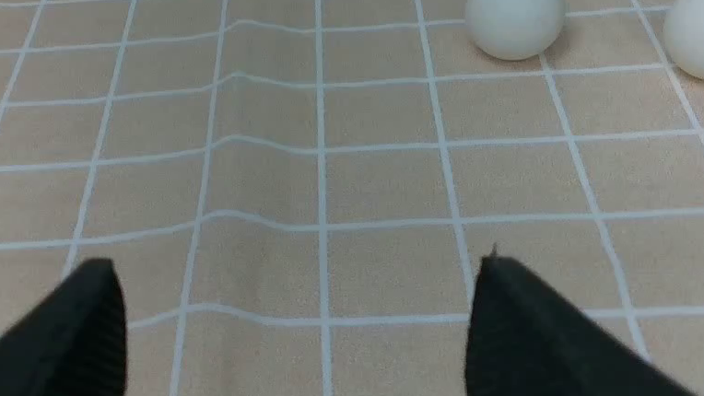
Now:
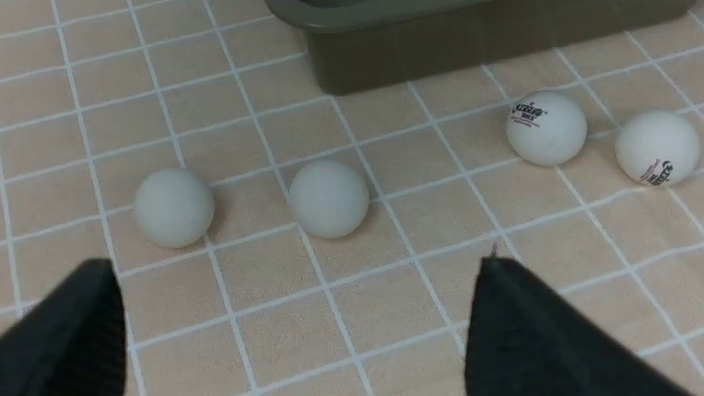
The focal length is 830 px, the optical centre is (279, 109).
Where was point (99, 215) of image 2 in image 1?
[417, 23]
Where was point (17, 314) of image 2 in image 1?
[318, 93]
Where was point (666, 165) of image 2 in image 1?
out of view
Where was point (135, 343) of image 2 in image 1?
[447, 143]
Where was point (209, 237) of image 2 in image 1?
[547, 60]
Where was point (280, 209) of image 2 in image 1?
[643, 48]
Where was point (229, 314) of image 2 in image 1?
[567, 136]
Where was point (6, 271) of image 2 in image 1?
[312, 54]
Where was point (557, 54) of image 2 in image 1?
out of view
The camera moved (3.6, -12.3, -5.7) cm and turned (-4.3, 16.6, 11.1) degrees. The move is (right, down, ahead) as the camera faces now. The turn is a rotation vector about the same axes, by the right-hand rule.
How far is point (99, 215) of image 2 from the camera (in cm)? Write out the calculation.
Match in image 1: (417, 23)
Lens distortion: small
Corrected for the turn = (417, 23) rotated by (4.3, -16.6, -11.1) degrees = (151, -42)
Disparity in y = -42 - 215 = -257 px
Pixels from centre = -42 - 109 = -151 px
Depth = (focal length * move down - pixels from centre * move ahead) / disparity = (830 * (-12.3) - (-151) * (-5.7)) / (-257) = (-10209 - 860.7) / (-257) = -11069.7 / (-257) = 43.1 cm
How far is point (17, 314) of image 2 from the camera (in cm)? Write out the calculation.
Match in image 1: (318, 93)
Lens distortion: small
Corrected for the turn = (318, 93) rotated by (4.3, -16.6, -11.1) degrees = (64, 45)
Disparity in y = 45 - 314 = -269 px
Pixels from centre = 45 - 109 = -64 px
Depth = (focal length * move down - pixels from centre * move ahead) / disparity = (830 * (-12.3) - (-64) * (-5.7)) / (-269) = (-10209 - 364.8) / (-269) = -10573.8 / (-269) = 39.3 cm
